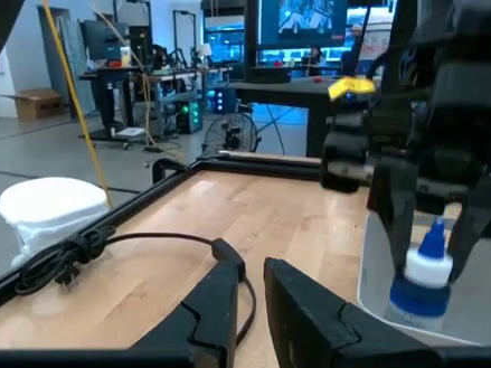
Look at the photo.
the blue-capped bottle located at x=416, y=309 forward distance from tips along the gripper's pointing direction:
10.7 centimetres.
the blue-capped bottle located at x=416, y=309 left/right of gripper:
Right.
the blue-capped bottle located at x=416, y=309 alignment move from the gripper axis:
12.5 centimetres to the right, then 9.3 centimetres down.
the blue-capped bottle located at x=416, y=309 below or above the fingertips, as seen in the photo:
Below.
